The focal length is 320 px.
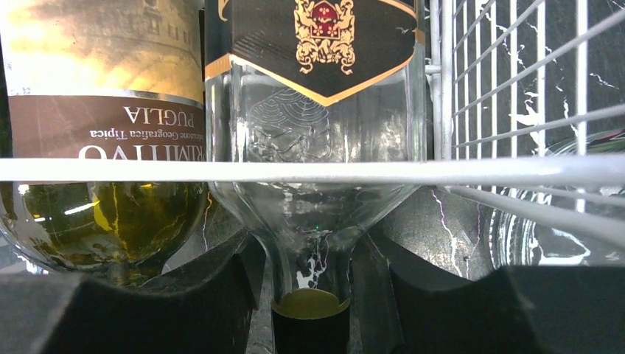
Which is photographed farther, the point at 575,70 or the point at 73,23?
the point at 575,70

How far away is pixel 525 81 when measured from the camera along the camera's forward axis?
14.5cm

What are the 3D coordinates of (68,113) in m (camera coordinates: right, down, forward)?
(-0.074, -0.020, 0.096)

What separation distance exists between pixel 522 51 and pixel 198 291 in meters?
0.16

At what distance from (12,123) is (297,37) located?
0.293ft

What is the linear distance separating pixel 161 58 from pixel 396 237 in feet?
0.42

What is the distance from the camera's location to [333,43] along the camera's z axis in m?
0.08

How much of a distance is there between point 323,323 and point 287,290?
18 mm

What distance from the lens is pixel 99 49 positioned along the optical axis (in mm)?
98

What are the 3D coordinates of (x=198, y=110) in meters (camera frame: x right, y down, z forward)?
(-0.047, -0.028, 0.130)

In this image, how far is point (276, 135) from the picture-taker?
82 mm

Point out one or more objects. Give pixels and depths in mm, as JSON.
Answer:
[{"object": "neighbour bottle", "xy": [103, 140], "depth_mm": 100}]

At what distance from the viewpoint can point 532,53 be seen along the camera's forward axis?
0.14m

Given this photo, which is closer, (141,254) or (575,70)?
(141,254)

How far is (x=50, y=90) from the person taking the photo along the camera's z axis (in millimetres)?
94

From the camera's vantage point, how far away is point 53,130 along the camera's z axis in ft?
0.31

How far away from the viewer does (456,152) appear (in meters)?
0.15
